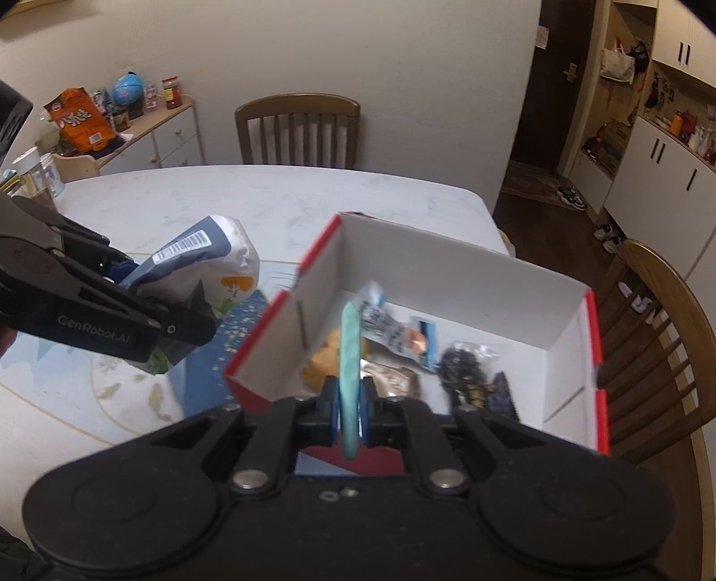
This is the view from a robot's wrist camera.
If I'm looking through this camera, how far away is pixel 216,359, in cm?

33.8 centimeters

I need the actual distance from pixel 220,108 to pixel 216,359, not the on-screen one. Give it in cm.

119.8 centimeters

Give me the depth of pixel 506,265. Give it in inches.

11.9 inches

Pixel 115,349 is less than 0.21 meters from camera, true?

Yep

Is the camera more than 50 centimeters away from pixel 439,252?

Nope

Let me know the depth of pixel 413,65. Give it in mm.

923 millimeters

